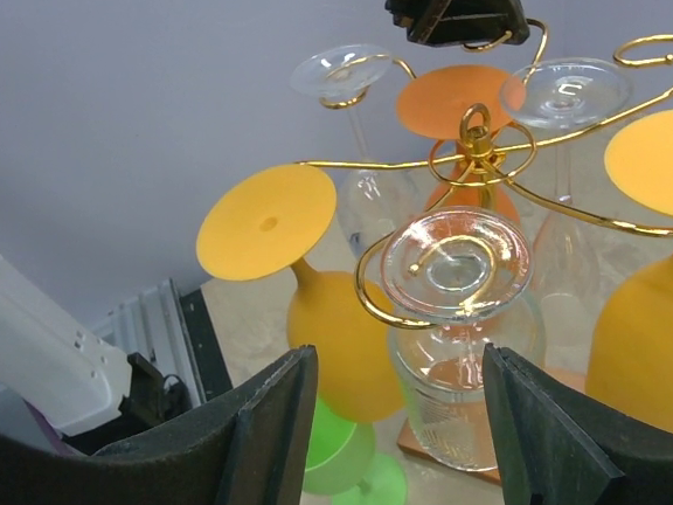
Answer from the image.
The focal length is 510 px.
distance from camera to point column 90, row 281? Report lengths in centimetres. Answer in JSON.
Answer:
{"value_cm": 74.4}
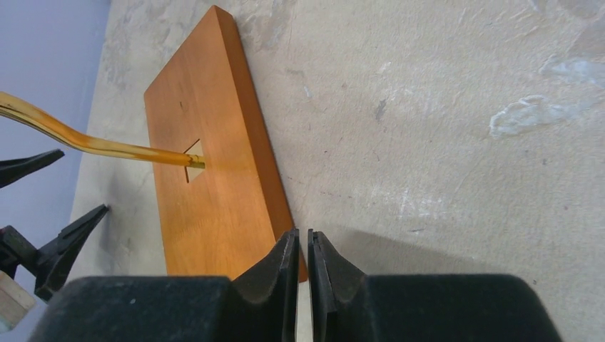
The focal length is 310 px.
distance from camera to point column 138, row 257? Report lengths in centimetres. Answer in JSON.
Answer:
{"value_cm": 31.6}
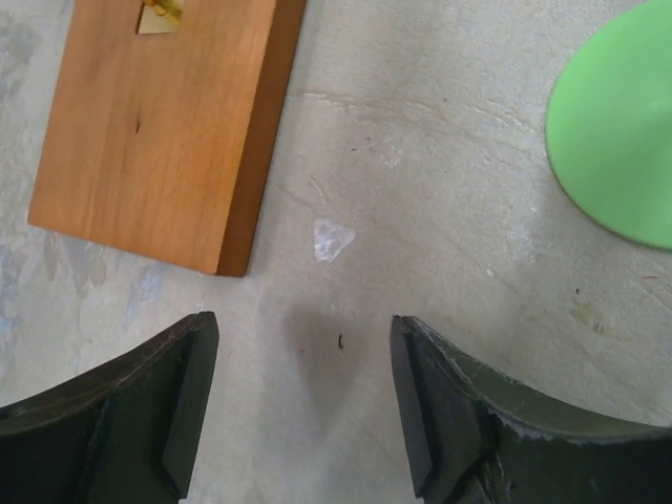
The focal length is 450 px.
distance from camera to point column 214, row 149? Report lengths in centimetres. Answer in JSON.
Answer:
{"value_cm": 17.3}
